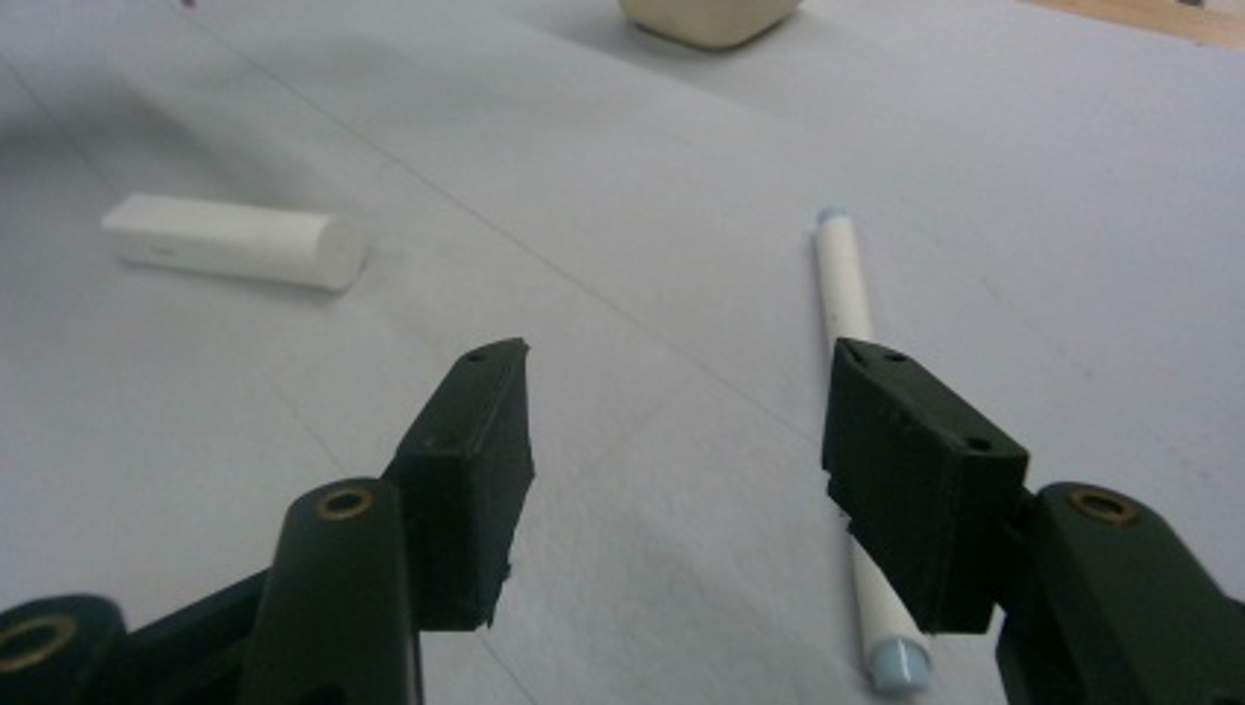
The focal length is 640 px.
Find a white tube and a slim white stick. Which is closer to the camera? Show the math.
White tube: at (201, 236), depth ≈ 20.9 cm
Slim white stick: at (894, 638), depth ≈ 12.6 cm
Comparison: 12.6 < 20.9
Answer: slim white stick
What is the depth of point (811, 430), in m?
0.172
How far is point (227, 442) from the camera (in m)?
0.180
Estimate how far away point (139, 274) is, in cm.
22.9
